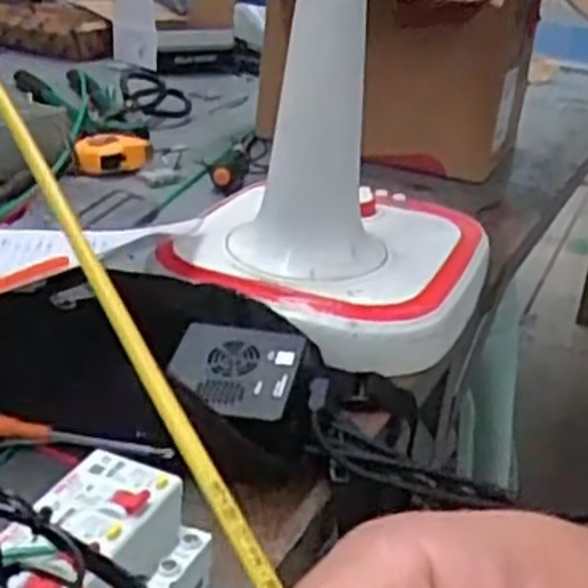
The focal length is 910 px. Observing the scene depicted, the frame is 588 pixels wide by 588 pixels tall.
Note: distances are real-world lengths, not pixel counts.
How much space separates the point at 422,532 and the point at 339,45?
19.92 inches

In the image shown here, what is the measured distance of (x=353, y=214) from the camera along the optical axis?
727mm

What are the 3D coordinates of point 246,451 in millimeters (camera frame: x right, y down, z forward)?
(-26, 89, 534)

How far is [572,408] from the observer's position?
1886 mm

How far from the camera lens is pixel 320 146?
0.684 metres

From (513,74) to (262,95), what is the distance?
441mm

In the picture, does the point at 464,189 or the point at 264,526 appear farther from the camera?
the point at 464,189

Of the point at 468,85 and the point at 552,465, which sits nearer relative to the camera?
the point at 468,85

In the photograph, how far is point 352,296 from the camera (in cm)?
66.5

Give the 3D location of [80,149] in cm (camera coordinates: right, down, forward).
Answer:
(-23.6, -16.1, 101.3)

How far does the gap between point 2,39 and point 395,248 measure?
3.679ft

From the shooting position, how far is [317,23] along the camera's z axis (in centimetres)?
64.1

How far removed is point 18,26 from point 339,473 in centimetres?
128.9

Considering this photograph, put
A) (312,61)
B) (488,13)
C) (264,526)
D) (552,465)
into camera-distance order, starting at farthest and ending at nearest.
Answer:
(552,465) > (488,13) > (312,61) > (264,526)

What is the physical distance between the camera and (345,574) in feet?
0.605

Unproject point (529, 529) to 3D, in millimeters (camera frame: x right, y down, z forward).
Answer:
(54, 53, 212)

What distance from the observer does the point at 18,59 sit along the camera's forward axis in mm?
1548

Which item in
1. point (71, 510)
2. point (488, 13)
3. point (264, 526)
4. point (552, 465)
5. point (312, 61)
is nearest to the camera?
point (71, 510)

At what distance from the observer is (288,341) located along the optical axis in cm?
55.4

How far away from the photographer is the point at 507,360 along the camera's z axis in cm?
118.1

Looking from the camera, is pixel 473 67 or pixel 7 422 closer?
pixel 7 422

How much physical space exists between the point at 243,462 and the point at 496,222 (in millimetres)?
544

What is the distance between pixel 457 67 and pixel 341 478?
0.697 m
